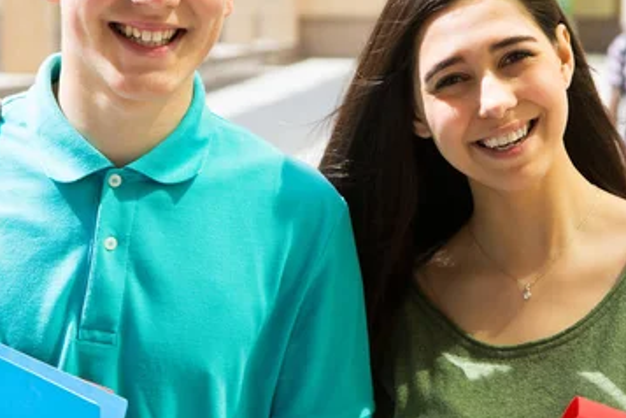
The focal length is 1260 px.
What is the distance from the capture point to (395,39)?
2.23 m

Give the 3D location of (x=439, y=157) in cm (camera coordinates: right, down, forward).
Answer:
(25, -10, 246)

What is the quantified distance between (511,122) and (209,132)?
0.50m

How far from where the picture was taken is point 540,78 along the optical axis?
2125 mm

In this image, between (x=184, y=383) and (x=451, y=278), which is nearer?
(x=184, y=383)

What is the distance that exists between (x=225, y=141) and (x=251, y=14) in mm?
28590

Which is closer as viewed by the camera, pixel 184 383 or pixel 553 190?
pixel 184 383

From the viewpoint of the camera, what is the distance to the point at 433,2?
2172mm

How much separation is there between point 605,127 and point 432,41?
1.60 ft

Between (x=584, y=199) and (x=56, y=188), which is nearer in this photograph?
(x=56, y=188)

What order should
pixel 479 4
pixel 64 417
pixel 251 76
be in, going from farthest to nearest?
pixel 251 76
pixel 479 4
pixel 64 417

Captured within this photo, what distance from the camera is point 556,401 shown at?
202 centimetres

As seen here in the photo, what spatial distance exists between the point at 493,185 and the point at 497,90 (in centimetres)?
17

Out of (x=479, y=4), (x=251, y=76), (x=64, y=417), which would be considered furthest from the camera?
(x=251, y=76)

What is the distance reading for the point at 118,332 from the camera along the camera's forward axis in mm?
1882

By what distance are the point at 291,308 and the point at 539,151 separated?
20.2 inches

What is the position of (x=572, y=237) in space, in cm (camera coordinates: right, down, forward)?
(46, 5, 222)

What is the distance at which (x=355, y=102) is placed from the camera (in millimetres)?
2375

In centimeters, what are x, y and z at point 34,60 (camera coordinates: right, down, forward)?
(-425, -226, 1947)

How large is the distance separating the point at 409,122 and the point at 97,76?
25.8 inches

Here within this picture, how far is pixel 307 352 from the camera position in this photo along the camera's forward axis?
1989 millimetres

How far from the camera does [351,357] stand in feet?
6.66

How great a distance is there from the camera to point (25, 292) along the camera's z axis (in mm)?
1908
